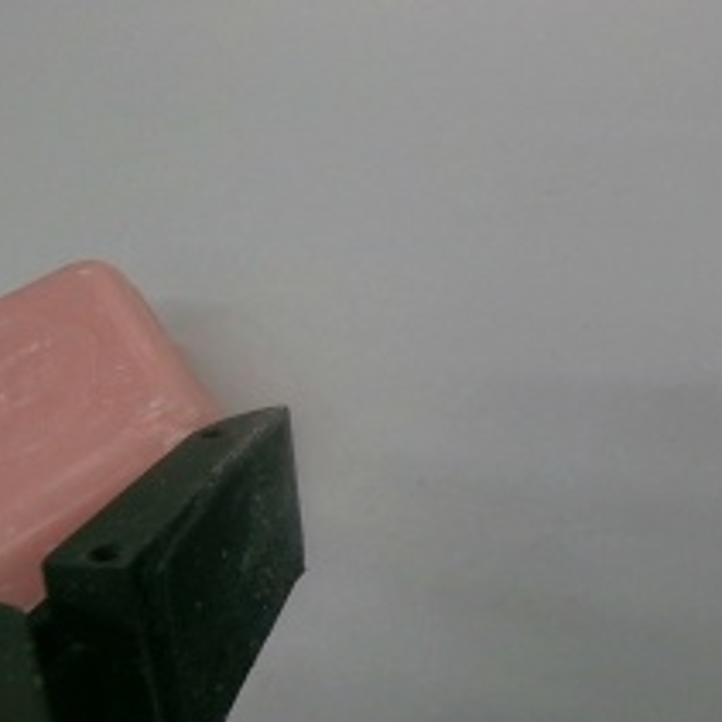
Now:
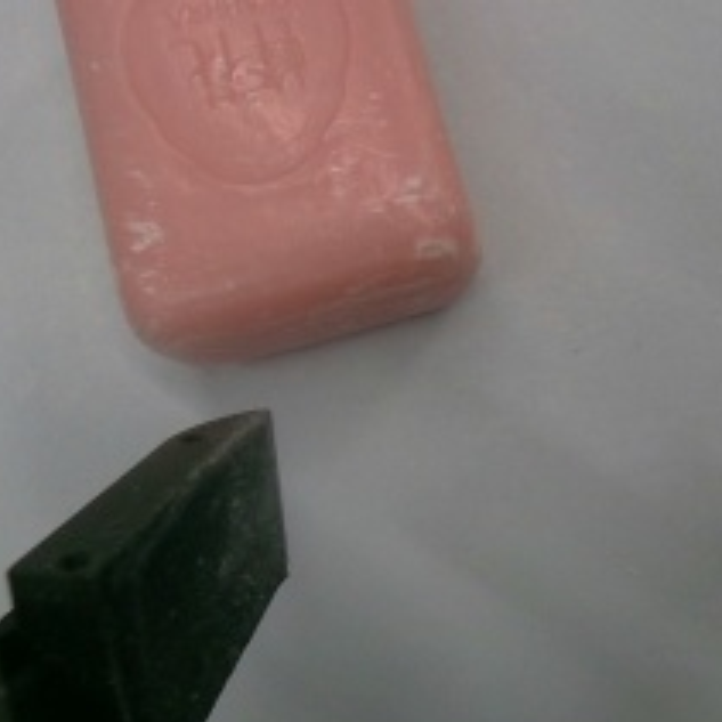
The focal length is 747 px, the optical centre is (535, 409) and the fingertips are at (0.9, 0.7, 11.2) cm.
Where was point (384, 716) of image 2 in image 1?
out of view
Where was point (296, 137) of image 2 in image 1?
[62, 416]
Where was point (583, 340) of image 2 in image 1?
[372, 501]
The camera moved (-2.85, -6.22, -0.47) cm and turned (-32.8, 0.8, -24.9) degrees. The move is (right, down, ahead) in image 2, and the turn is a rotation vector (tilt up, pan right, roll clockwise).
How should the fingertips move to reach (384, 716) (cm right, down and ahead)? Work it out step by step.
Match in image 1: out of view, so can't triangulate
Estimated depth ≈ 11.9 cm
Right of the camera = (x - centre x) * depth / focal length = (384 - 535) * 11.9 / 747 = -2.4 cm
Down from the camera = (y - centre y) * depth / focal length = (716 - 409) * 11.9 / 747 = 4.9 cm
Offset = (right, down, depth) - fingertips = (-2.4, 4.9, 11.9) - (0.9, 0.7, 11.2) = (-3.3, 4.2, 0.7) cm
Would the fingertips close on that exact spot? no
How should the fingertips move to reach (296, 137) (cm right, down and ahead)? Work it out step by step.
Match in image 1: (62, 416)
Lens distortion: small
With the camera's turn undone = (62, 416) rotated by (32.8, -0.8, 24.9) degrees = (72, -343)
Shift in y = -343 - 137 = -480 px
Pixels from centre = -343 - 409 = -752 px
Depth = (focal length * move down - pixels from centre * move ahead) / shift = (747 * (-6.22) - (-752) * (-0.47)) / (-480) = (-4646.34 - 353.44) / (-480) = -4999.78 / (-480) = 10.4 cm
Right of the camera = (x - centre x) * depth / focal length = (296 - 535) * 10.4 / 747 = -3.3 cm
Down from the camera = (y - centre y) * depth / focal length = (137 - 409) * 10.4 / 747 = -3.8 cm
Offset = (right, down, depth) - fingertips = (-3.3, -3.8, 10.4) - (0.9, 0.7, 11.2) = (-4.2, -4.5, -0.8) cm
Would the fingertips close on that exact spot? no
